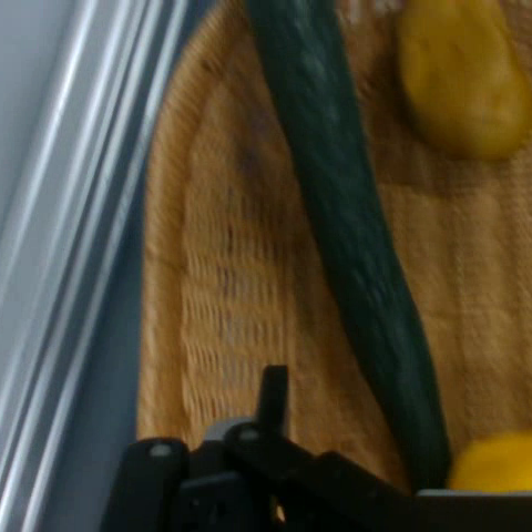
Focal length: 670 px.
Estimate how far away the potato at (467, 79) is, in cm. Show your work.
Real span ≈ 5.6 cm
Edges: (401, 79), (529, 79)
Span in pixels = 529 − 401 = 128 px
Distance from the camera = focal length × real span ÷ span in pixels = 670 × 5.6 ÷ 128 = 29.3 cm
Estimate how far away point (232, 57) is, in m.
0.339
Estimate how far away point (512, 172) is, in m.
0.330
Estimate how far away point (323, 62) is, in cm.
27.3
